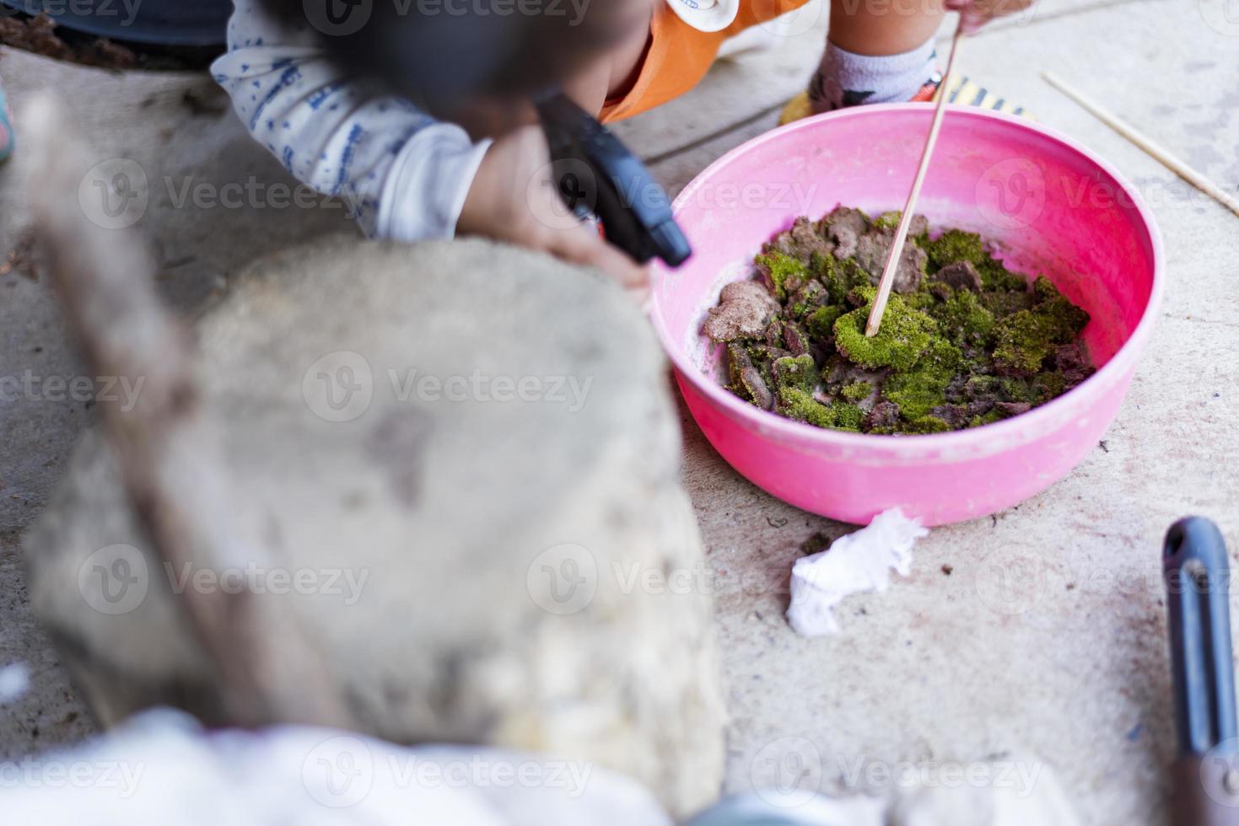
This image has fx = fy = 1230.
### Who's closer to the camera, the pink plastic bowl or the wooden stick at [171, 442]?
wooden stick

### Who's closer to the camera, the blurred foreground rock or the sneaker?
blurred foreground rock

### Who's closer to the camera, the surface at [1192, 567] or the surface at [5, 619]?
surface at [1192, 567]

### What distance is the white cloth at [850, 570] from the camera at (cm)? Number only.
55.2

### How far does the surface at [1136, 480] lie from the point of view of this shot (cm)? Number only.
58.0

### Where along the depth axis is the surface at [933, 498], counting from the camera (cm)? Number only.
53.1

